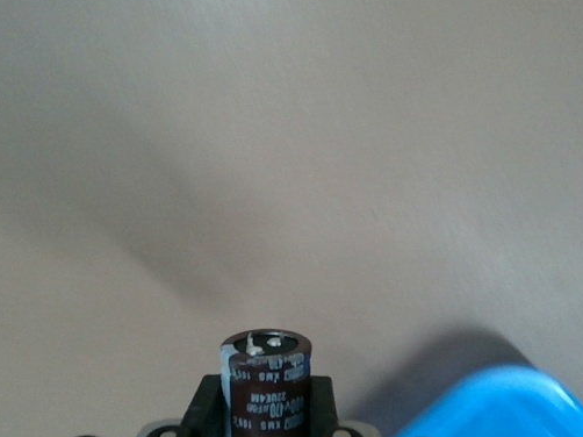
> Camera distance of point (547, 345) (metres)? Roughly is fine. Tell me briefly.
Maybe 0.24 metres.
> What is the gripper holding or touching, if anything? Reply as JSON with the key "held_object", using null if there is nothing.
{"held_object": "capacitor"}
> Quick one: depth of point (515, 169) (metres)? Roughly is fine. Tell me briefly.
Somewhere near 0.23 metres.
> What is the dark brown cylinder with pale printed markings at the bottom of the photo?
It is an electrolytic capacitor.
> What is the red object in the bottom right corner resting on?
That object is blue, not red.
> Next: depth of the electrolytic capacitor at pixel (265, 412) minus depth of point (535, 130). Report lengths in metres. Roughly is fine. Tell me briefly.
-0.09 metres, approximately.
